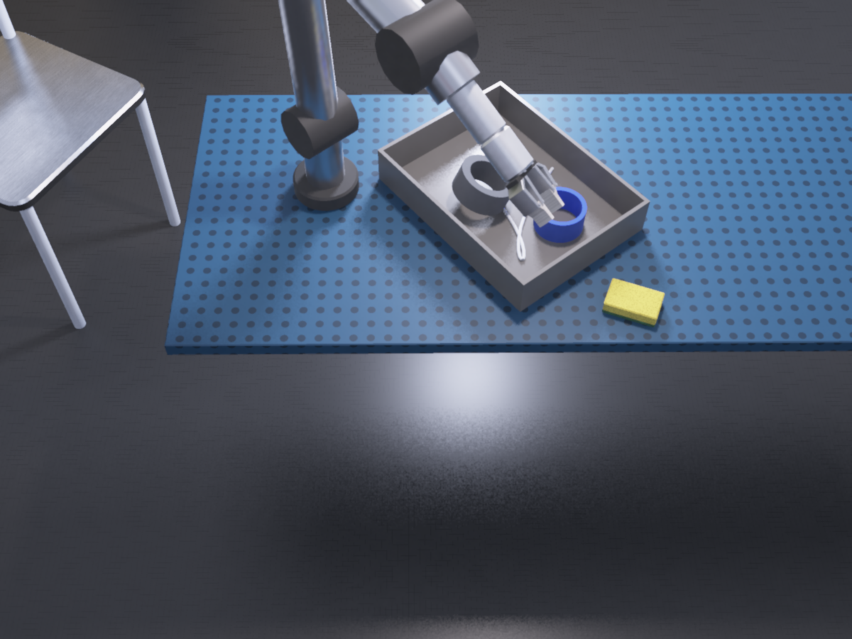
Q: Give me the depth of the surface at (x=129, y=345). Give it in feet. Just the number.
A: 8.1
Q: Between the sponge at (x=632, y=302) and the surface at (x=510, y=527), which is at greater depth?
A: surface at (x=510, y=527)
Q: how far apart the surface at (x=588, y=263) and the sponge at (x=632, y=302)
Give it in feet. Just the number.
A: 0.4
Q: What's the length of the vector from the surface at (x=469, y=258) to the surface at (x=610, y=419) in feet? Just the number.
A: 2.4
